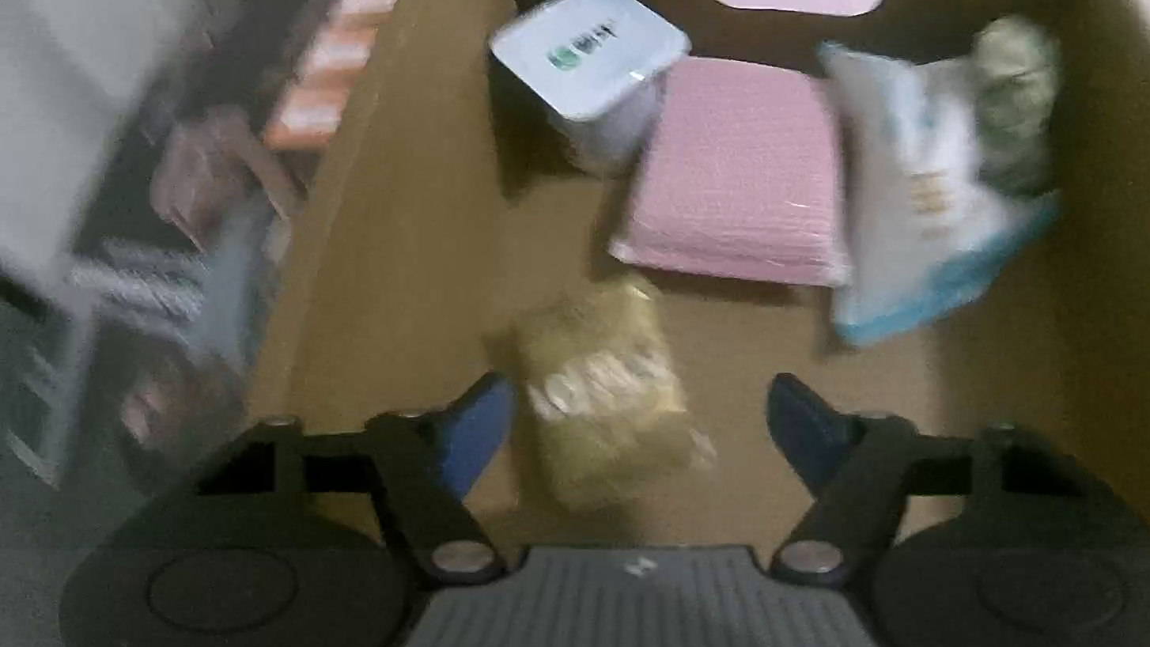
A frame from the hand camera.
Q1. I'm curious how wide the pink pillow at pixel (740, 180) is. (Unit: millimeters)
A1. 81 millimeters, roughly.

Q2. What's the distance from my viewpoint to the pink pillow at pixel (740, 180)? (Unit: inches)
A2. Close to 9.0 inches.

